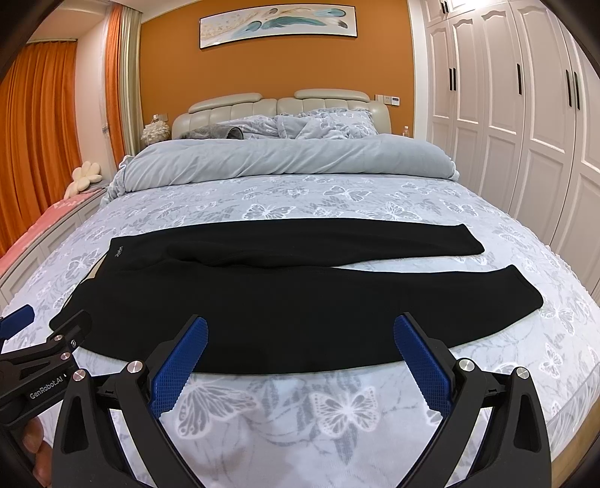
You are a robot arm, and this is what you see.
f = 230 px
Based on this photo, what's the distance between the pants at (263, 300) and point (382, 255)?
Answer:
The pants at (263, 300) and point (382, 255) sit about 9.1in from each other.
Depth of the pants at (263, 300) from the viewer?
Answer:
The distance from the camera to the pants at (263, 300) comes out to 12.6in.
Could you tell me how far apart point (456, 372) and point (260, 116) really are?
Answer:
The straight-line distance between point (456, 372) and point (260, 116) is 63.1in.
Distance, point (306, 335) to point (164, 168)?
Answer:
The segment joining point (306, 335) and point (164, 168) has a length of 42.5in.
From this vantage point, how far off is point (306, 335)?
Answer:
In this image, the depth of point (306, 335) is roughly 10.7in.
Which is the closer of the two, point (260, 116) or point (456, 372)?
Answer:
Comparing point (260, 116) with point (456, 372), the nearer to the camera is point (456, 372).
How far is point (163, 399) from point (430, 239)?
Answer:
The real-world distance between point (163, 399) and point (430, 239) is approximately 20.3in.
